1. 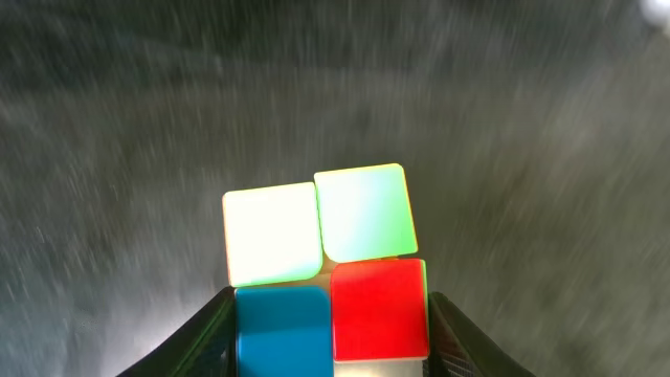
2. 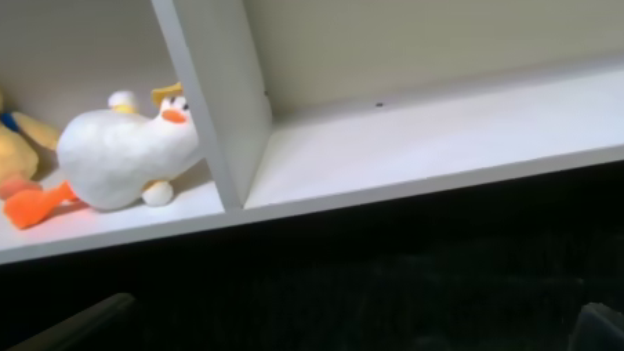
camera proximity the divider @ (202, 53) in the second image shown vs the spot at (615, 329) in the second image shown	The spot at (615, 329) in the second image shown
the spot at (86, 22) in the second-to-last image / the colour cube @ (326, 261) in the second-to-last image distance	9.4 inches
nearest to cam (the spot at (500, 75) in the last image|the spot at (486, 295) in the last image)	The spot at (486, 295) in the last image
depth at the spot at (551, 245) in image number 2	13.4 inches
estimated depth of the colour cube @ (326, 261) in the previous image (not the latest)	3.5 inches
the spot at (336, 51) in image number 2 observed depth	17.8 inches
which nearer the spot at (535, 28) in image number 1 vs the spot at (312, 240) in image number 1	The spot at (312, 240) in image number 1
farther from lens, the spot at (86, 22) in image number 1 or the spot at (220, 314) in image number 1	The spot at (86, 22) in image number 1
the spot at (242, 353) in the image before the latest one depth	3.4 inches
